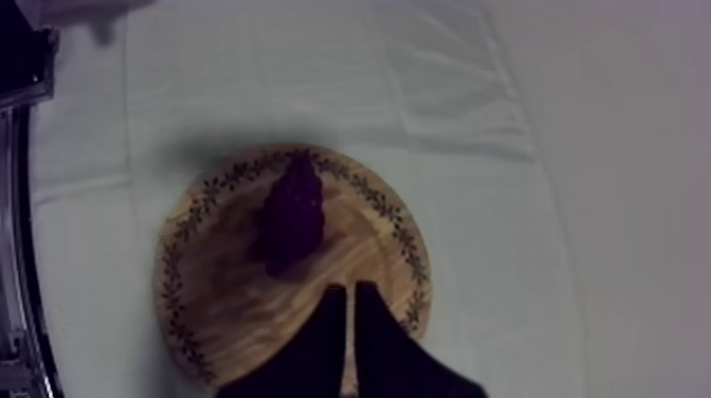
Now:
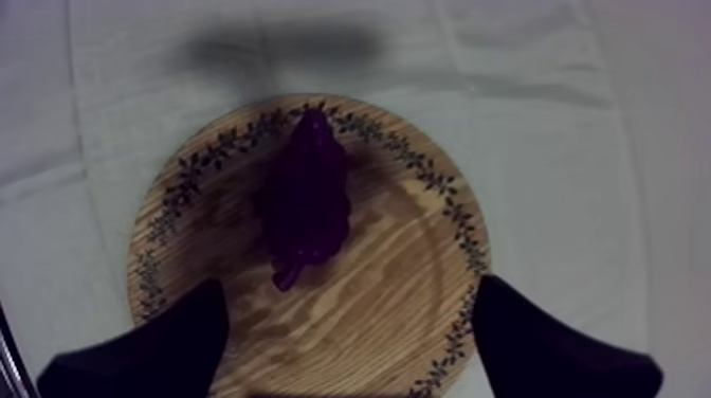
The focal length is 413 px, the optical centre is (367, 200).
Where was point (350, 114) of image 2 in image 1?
[327, 159]
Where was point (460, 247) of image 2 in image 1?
[406, 261]
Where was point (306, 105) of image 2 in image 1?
[296, 150]
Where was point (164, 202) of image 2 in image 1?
[190, 210]
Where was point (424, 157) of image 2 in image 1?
[378, 193]
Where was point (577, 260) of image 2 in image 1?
[506, 281]
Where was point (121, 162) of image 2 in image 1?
[158, 178]
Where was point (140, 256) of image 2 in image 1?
[167, 248]
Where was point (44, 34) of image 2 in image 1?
[105, 77]
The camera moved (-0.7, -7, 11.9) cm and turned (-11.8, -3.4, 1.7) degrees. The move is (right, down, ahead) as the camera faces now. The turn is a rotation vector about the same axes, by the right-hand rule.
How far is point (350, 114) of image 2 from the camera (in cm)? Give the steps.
Match in image 1: (327, 159)
Lens distortion: small
Corrected for the turn = (327, 159) rotated by (11.8, 3.4, -1.7) degrees = (348, 71)
Disparity in y = 71 - 114 = -43 px
Pixels from centre = 71 - 200 = -129 px
Depth = (focal length * move down - pixels from centre * move ahead) / disparity = (413 * (-7) - (-129) * 11.9) / (-43) = (-2891 - (-1535.1)) / (-43) = -1355.9 / (-43) = 31.5 cm
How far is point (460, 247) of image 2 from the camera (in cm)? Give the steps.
Match in image 1: (406, 261)
Lens distortion: small
Corrected for the turn = (406, 261) rotated by (11.8, 3.4, -1.7) degrees = (431, 174)
Disparity in y = 174 - 247 = -73 px
Pixels from centre = 174 - 200 = -26 px
Depth = (focal length * move down - pixels from centre * move ahead) / disparity = (413 * (-7) - (-26) * 11.9) / (-73) = (-2891 - (-309.4)) / (-73) = -2581.6 / (-73) = 35.4 cm
